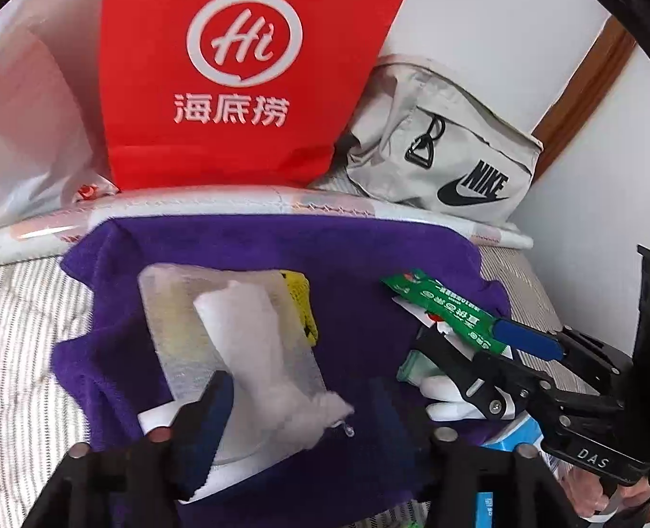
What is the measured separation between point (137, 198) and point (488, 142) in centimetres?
38.6

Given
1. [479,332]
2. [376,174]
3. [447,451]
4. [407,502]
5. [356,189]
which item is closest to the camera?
[447,451]

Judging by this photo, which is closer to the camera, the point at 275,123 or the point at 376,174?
the point at 275,123

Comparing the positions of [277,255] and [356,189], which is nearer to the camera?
[277,255]

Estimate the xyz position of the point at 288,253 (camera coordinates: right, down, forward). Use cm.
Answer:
(-2.9, -0.9, 23.6)

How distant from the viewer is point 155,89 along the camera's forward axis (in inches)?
6.91

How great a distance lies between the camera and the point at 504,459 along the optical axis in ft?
0.198

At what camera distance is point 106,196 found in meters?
0.221

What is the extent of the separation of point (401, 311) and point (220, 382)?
188 millimetres

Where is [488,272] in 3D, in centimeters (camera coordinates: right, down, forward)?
(23.1, 0.6, 37.0)

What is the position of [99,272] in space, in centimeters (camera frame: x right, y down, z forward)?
(-14.0, 0.0, 14.4)

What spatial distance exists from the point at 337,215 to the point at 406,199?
0.113m

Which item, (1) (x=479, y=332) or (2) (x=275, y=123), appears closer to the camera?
(1) (x=479, y=332)

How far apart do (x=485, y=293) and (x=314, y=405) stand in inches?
8.65

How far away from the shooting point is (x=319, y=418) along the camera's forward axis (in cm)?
11.9

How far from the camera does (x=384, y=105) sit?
28.4 centimetres

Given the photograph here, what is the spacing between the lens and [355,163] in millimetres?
343

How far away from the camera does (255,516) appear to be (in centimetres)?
10.1

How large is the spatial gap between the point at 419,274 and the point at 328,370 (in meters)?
0.144

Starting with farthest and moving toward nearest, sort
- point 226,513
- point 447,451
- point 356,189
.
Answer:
point 356,189
point 226,513
point 447,451

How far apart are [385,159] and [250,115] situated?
0.154 metres

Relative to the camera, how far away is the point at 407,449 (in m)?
0.070

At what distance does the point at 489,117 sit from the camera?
29.7cm
